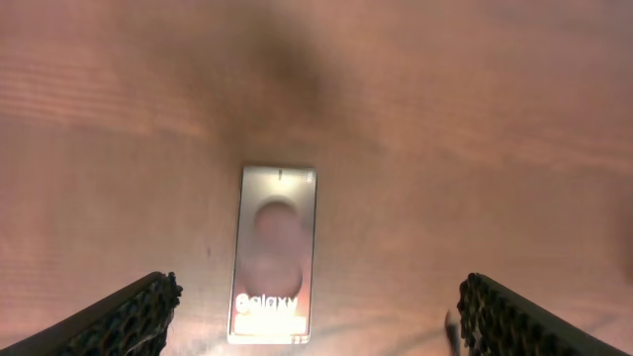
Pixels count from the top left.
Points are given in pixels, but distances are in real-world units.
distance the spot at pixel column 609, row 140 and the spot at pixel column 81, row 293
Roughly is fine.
~25 in

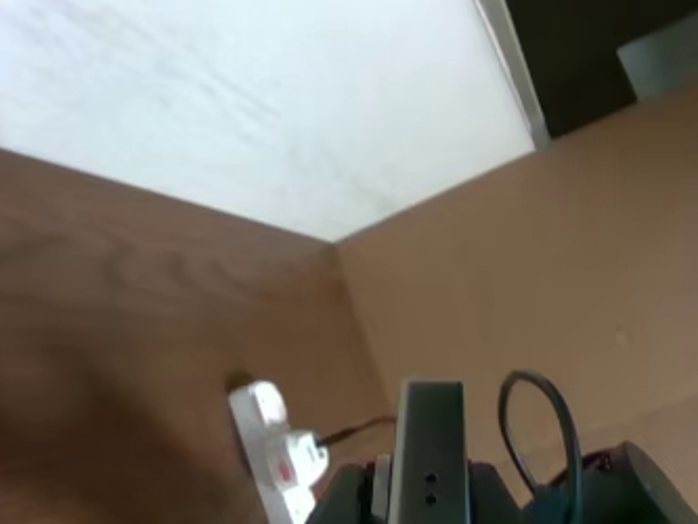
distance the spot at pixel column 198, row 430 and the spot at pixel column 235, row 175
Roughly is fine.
~10 in

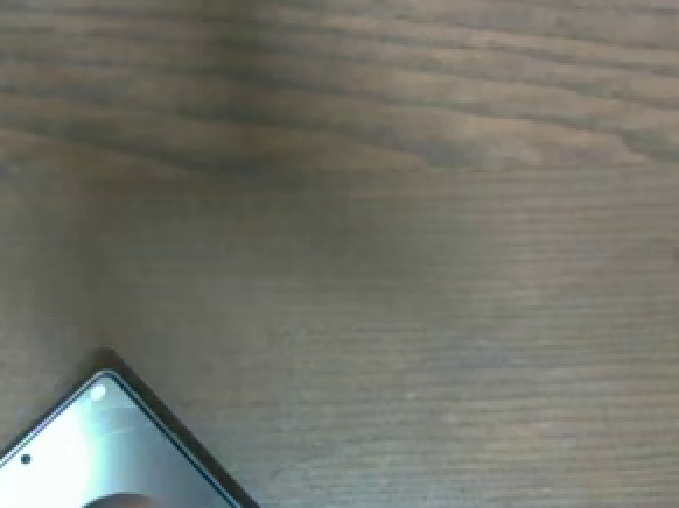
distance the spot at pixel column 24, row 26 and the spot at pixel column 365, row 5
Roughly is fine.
~5 in

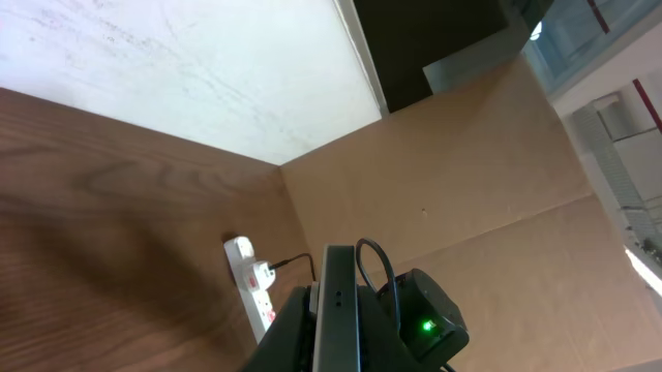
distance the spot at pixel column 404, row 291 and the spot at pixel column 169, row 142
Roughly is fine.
~20 in

